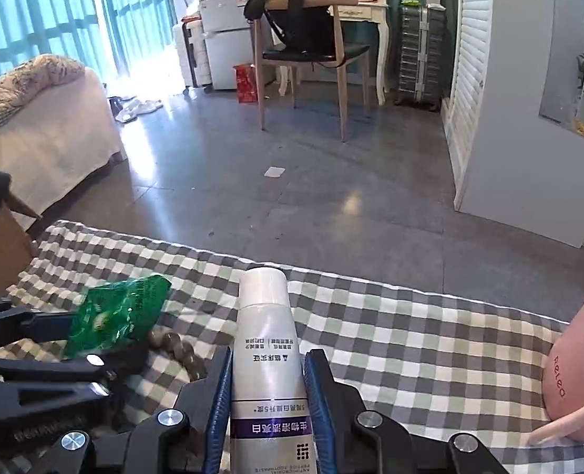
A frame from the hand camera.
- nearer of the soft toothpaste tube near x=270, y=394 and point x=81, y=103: the soft toothpaste tube near x=270, y=394
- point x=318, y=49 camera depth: 1251 mm
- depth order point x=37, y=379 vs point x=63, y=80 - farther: point x=63, y=80
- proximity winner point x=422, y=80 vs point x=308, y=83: point x=422, y=80
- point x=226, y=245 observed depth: 1026 mm
